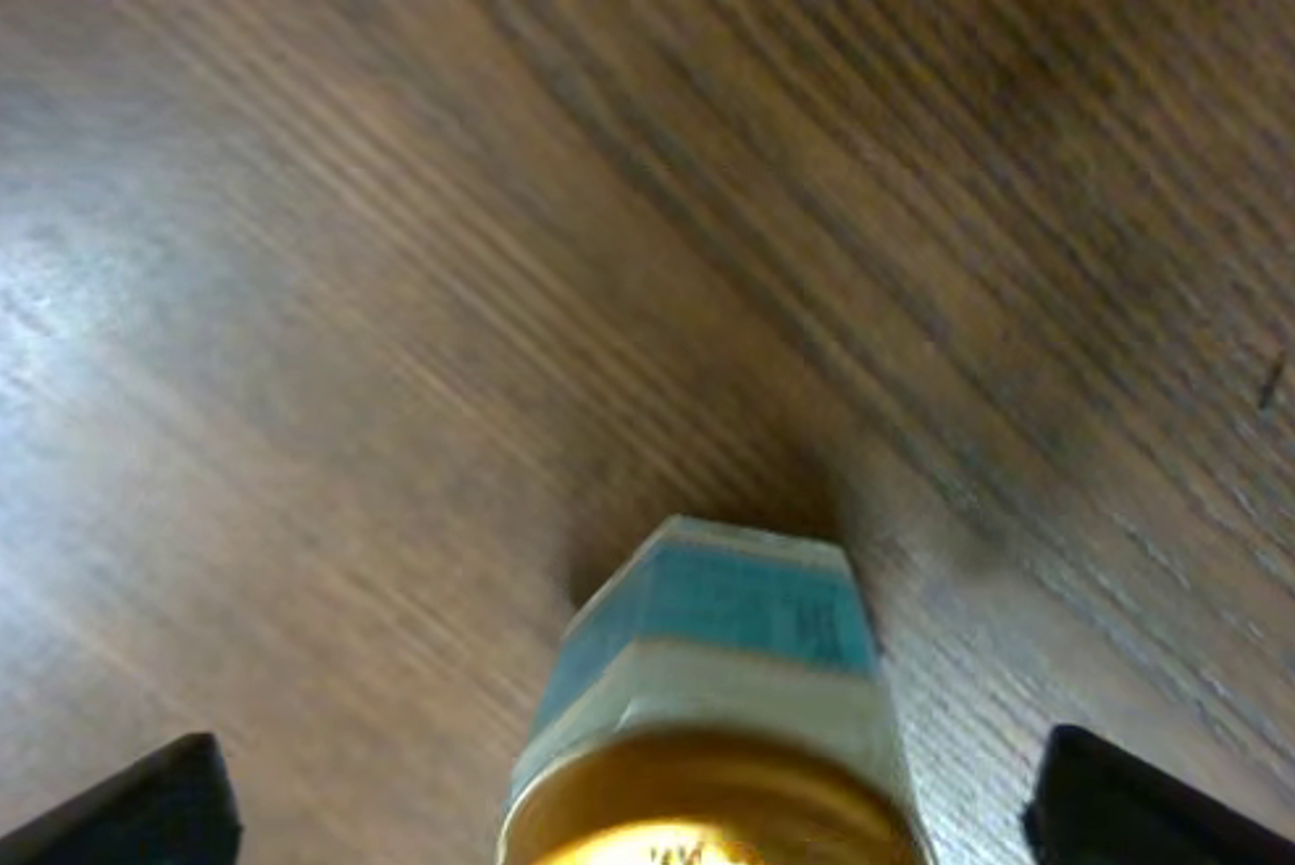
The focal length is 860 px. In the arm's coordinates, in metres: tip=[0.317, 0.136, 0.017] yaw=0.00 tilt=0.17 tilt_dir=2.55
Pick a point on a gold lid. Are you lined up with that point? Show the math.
Gold lid: at (702, 763)
Where the gripper would land: (660, 651)
Gap right in the image ≈ 0.009 m
Gap up in the image ≈ 0.019 m (measured in the arm's xy plane; from this camera angle, the point appears below the landing spot)
Image right, in the arm's axes = (cos(yaw), sin(yaw)) = (cos(0.00), sin(0.00)) = (1.000, 0.000)
Image up, in the arm's axes = (-sin(yaw), cos(yaw)) = (0.000, 1.000)
Move = gap right × image right + gap up × image up = 0.009 × (1.000, 0.000) + 0.019 × (0.000, 1.000) = (0.009, 0.019) m
Goal = tip + move = (0.317, 0.136) + (0.009, 0.019) = (0.326, 0.155) m
Distance to move = √(0.009² + 0.019²) = 0.021 m
Lined up (within 0.02 m)? 0.021 ≥ 0.02, so no
